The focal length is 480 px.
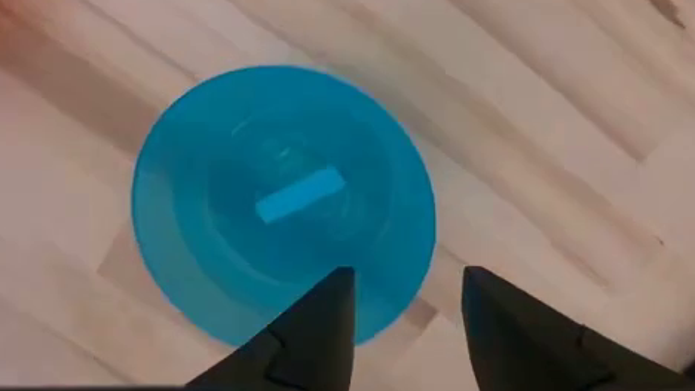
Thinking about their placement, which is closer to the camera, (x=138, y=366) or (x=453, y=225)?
(x=453, y=225)

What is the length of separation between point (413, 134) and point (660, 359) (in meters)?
0.169

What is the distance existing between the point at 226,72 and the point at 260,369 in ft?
0.596

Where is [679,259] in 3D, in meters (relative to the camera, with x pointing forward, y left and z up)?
(0.218, -0.157, -0.030)

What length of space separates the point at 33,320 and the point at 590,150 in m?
0.297

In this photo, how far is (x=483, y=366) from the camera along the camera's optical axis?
9.1cm

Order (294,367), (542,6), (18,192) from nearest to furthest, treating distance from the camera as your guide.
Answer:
(294,367) < (542,6) < (18,192)

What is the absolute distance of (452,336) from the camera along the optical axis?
24.1 centimetres

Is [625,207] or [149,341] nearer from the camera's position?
[625,207]

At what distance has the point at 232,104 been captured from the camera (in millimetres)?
219

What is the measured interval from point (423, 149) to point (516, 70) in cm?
5.2

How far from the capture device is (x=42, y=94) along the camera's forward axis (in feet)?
0.762

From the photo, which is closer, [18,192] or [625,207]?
[625,207]

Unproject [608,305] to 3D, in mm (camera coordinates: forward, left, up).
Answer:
(228, -128, -54)

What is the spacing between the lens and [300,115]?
0.218 m

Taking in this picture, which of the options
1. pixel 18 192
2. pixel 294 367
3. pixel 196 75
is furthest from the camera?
pixel 18 192

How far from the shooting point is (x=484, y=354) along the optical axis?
90 millimetres

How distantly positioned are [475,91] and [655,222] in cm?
10.4

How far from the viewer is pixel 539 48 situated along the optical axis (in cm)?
20.2

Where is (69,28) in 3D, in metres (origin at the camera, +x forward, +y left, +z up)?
(0.223, 0.125, 0.075)

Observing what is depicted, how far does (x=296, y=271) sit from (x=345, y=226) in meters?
0.033

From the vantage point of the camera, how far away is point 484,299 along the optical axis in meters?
0.088

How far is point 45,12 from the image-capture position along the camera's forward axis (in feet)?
0.730
